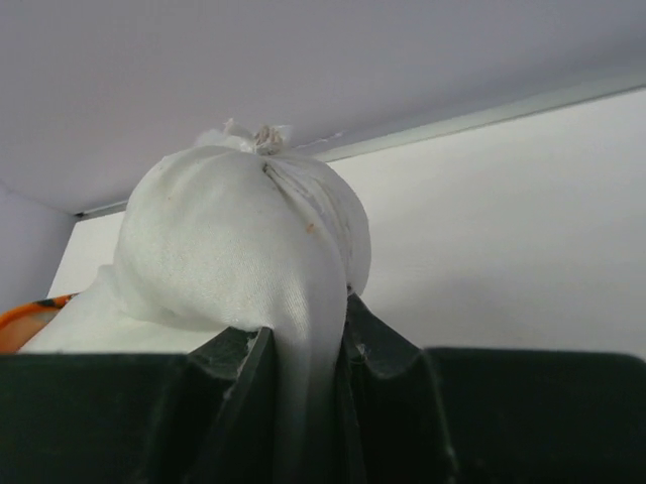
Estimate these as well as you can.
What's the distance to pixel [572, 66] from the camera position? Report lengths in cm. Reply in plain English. In camera coordinates, pixel [572, 66] has a depth of 39.2 centimeters.
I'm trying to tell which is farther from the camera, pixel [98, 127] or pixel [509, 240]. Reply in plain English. Between pixel [509, 240] and pixel [98, 127], the one that lies farther from the camera is pixel [98, 127].
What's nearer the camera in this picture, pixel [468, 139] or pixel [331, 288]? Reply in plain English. Comparing how far pixel [468, 139] and pixel [331, 288] are from the camera, the nearer is pixel [331, 288].
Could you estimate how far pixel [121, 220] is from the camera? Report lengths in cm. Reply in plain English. Pixel [121, 220] sits 76.5 centimeters from the camera.
